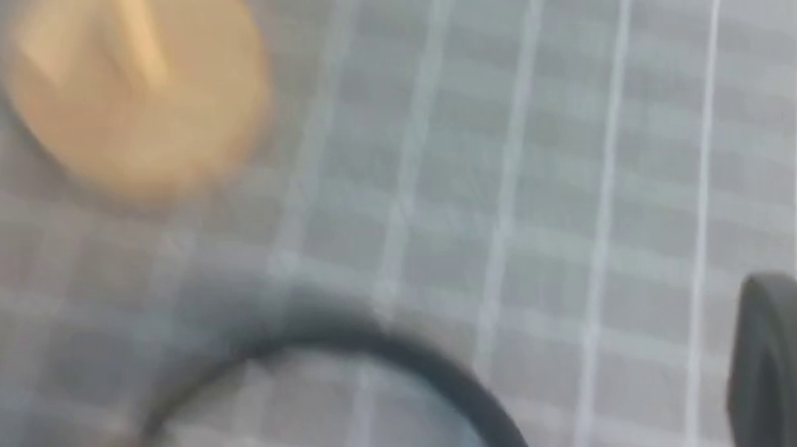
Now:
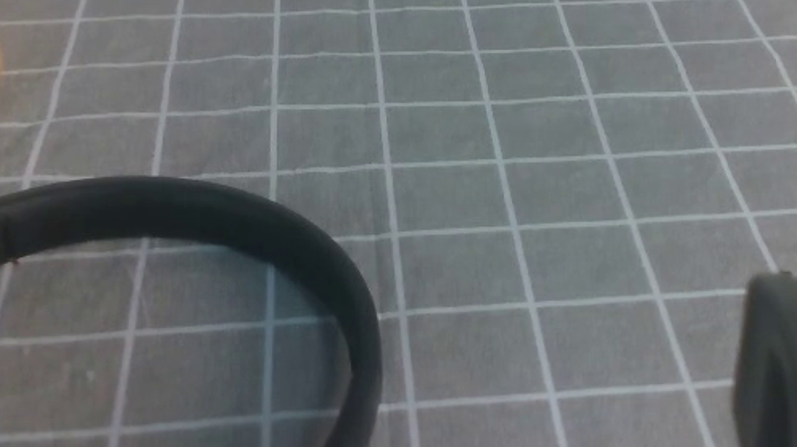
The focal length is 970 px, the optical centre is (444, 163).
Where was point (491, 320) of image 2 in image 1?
out of view
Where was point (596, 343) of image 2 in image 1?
out of view
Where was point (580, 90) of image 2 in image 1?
out of view
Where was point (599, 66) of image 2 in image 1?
out of view
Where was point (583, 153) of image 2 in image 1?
out of view
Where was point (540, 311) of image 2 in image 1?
out of view
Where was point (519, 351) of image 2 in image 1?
out of view
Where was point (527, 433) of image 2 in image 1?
out of view
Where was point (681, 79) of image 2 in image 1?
out of view
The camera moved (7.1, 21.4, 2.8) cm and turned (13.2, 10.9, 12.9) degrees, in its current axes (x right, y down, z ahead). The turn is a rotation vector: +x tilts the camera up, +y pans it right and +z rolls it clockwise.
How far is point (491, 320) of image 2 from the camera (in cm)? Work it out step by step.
Same point in image 1: out of view, so can't triangulate
Depth by eye ≈ 37.7 cm
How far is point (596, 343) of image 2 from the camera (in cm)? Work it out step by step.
Same point in image 1: out of view, so can't triangulate
Depth by eye ≈ 37.0 cm
